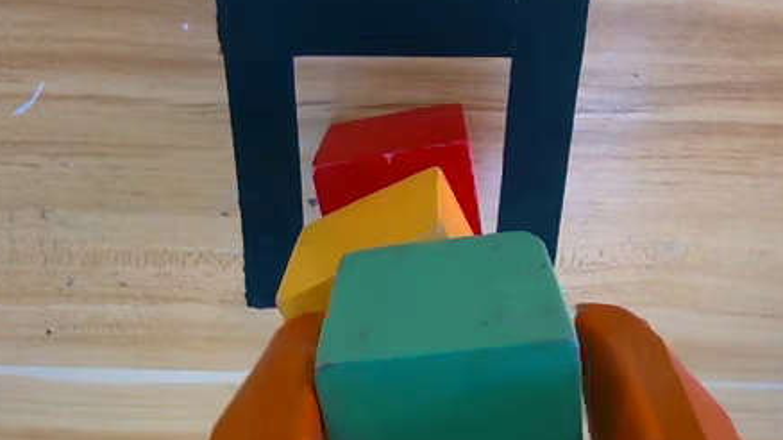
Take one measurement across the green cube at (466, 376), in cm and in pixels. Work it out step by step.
Actual span: about 4.1 cm
Edges: (316, 383), (579, 371)
Apparent span = sqrt((579 - 316)^2 + (383 - 371)^2) = 263 px
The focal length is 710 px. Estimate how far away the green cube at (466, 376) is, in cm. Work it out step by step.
Depth = focal length * actual span / apparent span = 710 * 4.1 / 263 = 11.1 cm
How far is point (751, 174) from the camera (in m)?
0.215
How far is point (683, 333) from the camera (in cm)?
24.3
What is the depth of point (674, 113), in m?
0.207
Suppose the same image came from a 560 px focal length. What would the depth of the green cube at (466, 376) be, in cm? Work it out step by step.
Depth = focal length * actual span / apparent span = 560 * 4.1 / 263 = 8.7 cm
